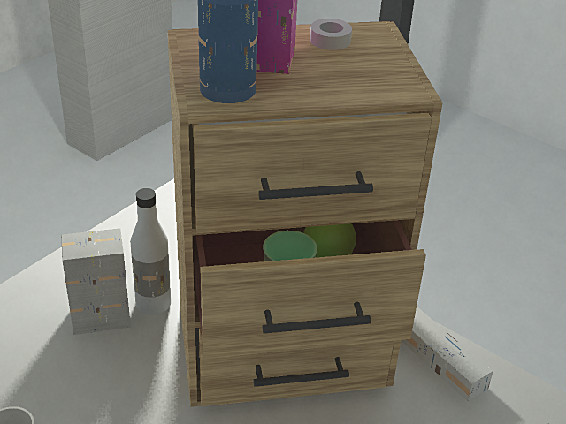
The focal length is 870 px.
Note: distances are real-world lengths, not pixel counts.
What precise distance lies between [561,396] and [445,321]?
1.266m

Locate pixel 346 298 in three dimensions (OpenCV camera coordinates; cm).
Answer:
(8.1, 11.1, 111.8)

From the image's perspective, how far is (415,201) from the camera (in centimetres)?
111.4

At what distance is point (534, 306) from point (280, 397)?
1.577 metres

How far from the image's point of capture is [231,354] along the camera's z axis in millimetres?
1147

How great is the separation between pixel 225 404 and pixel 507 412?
42.8cm

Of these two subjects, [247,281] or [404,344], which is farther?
[404,344]

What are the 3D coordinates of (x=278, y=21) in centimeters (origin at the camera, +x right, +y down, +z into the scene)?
(-0.6, -22.9, 104.0)

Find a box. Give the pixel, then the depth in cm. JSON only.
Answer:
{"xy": [95, 280], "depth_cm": 135.2}

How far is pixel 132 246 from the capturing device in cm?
138.1

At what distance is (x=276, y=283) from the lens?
1.082 metres

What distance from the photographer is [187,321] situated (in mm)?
1205

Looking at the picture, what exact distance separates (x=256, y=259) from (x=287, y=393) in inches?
8.18

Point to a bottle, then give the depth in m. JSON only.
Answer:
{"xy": [149, 257], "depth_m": 1.378}

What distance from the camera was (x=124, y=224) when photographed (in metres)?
1.642

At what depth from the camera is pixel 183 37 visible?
1.151 meters

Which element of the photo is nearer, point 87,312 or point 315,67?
point 315,67

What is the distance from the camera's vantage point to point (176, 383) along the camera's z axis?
1339 millimetres

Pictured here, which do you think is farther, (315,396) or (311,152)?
(315,396)
